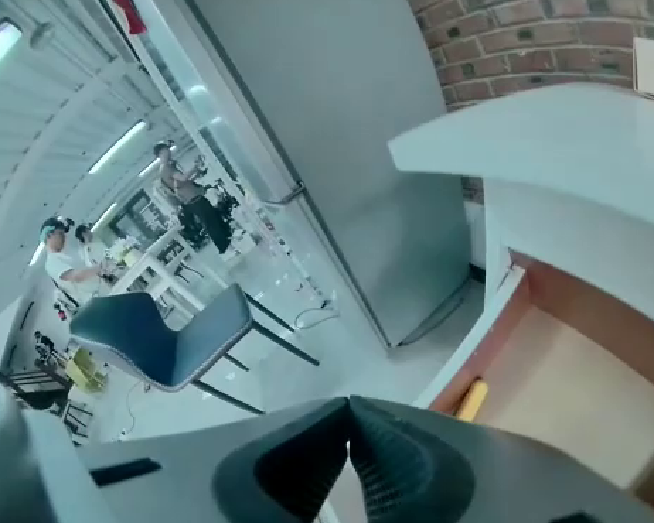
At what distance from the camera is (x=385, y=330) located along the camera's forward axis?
69.7cm

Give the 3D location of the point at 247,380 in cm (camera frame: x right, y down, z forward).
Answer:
(-46.7, 66.0, 106.0)

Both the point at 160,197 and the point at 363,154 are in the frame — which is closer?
the point at 363,154

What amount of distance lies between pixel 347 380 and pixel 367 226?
0.641m

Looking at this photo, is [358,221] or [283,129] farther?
[358,221]

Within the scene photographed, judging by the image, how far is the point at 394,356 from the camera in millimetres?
773

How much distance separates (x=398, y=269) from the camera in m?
0.624

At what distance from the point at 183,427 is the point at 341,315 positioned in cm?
133.2

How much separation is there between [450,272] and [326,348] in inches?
26.10

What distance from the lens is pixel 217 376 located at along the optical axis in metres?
1.205

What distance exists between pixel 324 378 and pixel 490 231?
91.0cm

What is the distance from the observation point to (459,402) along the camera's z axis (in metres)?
0.193

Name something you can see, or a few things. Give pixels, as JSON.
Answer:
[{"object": "open tan wooden drawer", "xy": [598, 388]}]

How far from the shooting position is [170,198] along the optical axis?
8.320ft

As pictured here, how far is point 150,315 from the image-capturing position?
0.796m

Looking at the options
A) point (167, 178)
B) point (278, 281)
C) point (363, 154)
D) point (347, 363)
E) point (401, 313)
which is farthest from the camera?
point (167, 178)

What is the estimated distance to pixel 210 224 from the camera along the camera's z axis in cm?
284.5

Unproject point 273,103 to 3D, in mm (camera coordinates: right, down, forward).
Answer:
(-100, -290, 354)
